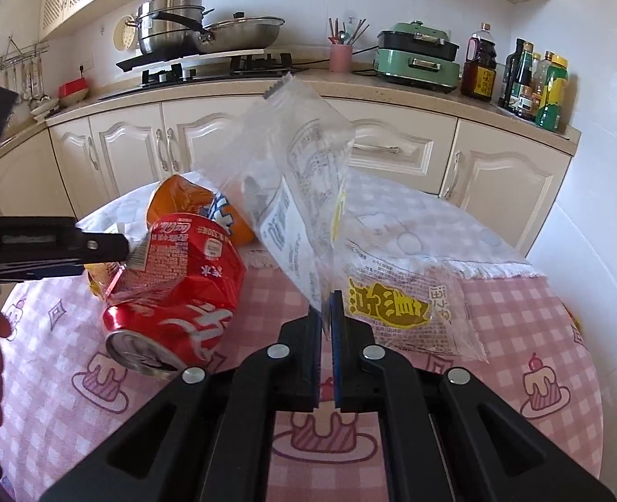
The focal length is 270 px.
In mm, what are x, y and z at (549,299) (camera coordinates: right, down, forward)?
(221, 51, 177)

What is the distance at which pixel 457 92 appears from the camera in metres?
0.70

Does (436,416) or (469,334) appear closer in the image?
(436,416)

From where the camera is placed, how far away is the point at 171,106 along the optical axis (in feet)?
2.06

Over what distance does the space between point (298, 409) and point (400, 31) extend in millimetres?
823

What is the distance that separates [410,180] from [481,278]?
20.28 inches

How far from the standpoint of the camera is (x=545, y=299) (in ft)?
0.58

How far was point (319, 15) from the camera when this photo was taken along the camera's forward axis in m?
0.80

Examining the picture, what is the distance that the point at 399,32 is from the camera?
20.61 inches

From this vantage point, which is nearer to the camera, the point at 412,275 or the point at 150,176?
the point at 412,275

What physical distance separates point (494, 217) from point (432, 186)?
0.23 metres

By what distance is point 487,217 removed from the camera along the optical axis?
67.5cm

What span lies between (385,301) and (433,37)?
696mm

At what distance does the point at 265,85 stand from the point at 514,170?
0.69 m

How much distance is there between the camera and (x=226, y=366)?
0.15 m

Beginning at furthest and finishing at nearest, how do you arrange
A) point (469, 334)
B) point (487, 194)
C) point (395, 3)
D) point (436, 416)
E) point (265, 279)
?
1. point (395, 3)
2. point (487, 194)
3. point (265, 279)
4. point (469, 334)
5. point (436, 416)

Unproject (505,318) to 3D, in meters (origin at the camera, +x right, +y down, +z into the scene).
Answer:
(0.152, 0.057, 0.169)

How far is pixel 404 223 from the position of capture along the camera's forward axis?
0.850 feet

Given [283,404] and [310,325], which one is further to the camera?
[310,325]

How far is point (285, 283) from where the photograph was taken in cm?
20.3

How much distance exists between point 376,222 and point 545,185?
0.71m

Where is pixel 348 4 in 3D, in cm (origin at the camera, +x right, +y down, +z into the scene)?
(14.0, -97.7, 74.8)

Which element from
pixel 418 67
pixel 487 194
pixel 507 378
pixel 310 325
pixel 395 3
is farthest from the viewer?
pixel 395 3
